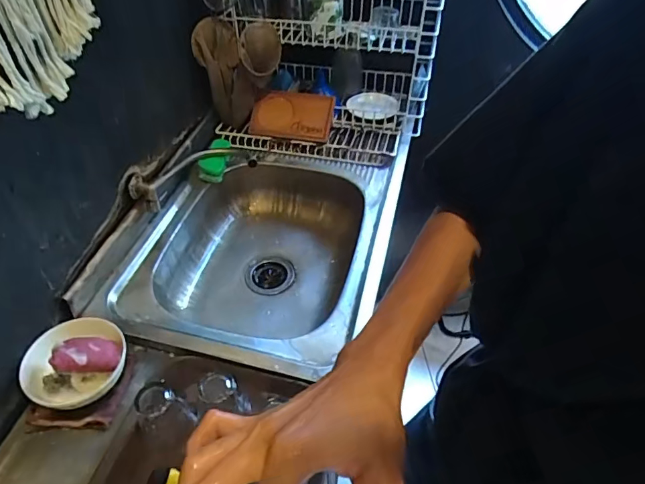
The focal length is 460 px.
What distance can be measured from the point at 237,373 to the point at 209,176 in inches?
19.29

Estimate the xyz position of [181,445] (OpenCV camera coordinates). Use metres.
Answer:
(-0.201, 0.290, 0.650)

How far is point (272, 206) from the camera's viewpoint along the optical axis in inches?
45.22

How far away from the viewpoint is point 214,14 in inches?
39.75

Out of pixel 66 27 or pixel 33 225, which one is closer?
pixel 66 27

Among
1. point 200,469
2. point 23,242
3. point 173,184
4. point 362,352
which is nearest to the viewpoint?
point 200,469

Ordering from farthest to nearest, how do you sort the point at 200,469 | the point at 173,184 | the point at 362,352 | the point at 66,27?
the point at 173,184, the point at 66,27, the point at 362,352, the point at 200,469

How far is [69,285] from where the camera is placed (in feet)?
2.433

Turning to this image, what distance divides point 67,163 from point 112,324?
26.9 centimetres

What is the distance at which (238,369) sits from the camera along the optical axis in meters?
0.733

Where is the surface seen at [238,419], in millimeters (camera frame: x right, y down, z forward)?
(-53, 111, 287)

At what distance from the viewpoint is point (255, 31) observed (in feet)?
3.372

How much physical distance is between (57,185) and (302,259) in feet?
1.778

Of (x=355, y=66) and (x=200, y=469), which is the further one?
(x=355, y=66)

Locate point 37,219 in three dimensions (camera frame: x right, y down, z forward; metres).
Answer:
(-0.432, -0.034, 0.680)

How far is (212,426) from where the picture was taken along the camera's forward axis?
282 millimetres

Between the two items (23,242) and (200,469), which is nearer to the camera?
(200,469)

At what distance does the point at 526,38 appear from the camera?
3.716 ft

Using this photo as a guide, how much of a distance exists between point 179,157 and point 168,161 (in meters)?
0.031

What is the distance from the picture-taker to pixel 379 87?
130.3cm

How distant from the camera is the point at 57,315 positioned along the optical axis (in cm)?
72.6

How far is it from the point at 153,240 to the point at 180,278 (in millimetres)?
112

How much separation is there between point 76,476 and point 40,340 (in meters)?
0.205
